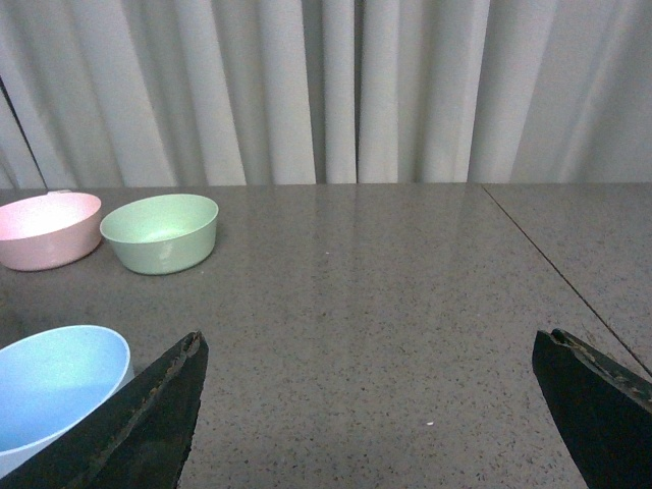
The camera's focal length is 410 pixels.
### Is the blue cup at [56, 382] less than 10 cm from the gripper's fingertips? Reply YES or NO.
NO.

